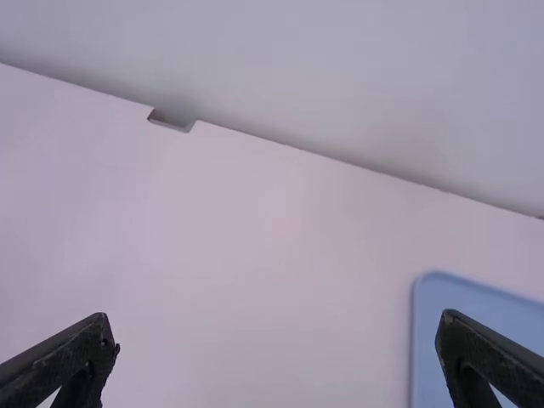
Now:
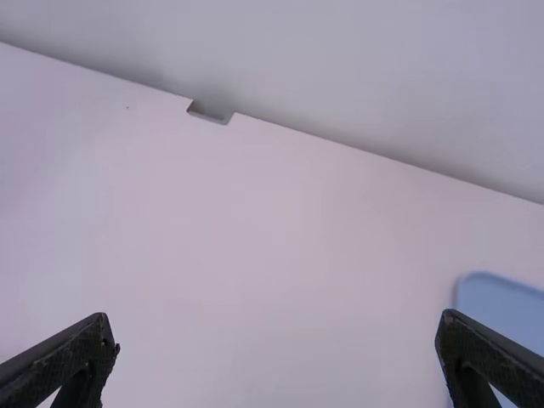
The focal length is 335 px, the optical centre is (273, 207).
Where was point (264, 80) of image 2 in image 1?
[225, 88]
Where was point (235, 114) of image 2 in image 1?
[198, 121]
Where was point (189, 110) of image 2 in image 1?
[149, 118]
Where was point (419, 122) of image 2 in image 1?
[376, 129]
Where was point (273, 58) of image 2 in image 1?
[232, 66]
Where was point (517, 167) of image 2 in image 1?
[468, 170]
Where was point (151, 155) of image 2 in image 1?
[110, 164]
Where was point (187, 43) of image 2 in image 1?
[146, 51]
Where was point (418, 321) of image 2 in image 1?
[378, 322]
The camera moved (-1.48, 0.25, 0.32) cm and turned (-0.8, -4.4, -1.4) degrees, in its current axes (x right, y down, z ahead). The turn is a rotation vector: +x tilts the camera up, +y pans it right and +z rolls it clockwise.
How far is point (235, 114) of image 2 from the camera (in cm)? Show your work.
Match in image 1: (198, 121)
Lens distortion: small
With the camera's turn undone = (198, 121) rotated by (0.8, 4.4, 1.4) degrees = (227, 116)
Shift in x = 227 - 235 = -8 px, too small to triangulate
Depth ~ 48.9 cm
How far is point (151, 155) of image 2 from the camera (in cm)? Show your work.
Match in image 1: (110, 164)
Lens distortion: small
With the camera's turn undone = (110, 164) rotated by (0.8, 4.4, 1.4) degrees = (142, 157)
Shift in x = 142 - 151 = -9 px, too small to triangulate
Depth ~ 43.1 cm
